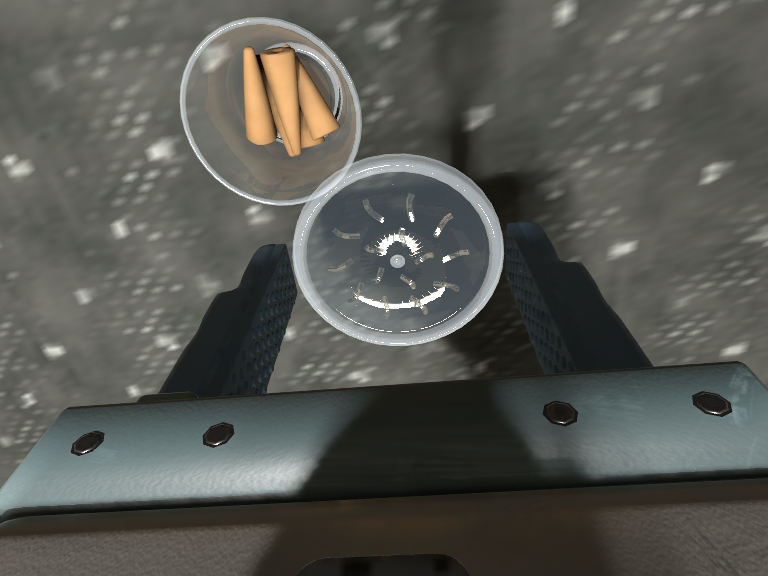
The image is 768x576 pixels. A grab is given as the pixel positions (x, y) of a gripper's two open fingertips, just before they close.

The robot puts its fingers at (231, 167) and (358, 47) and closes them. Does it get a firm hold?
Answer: Yes

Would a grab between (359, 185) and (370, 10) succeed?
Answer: No

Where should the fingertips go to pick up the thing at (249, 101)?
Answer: [[228, 32], [348, 150]]

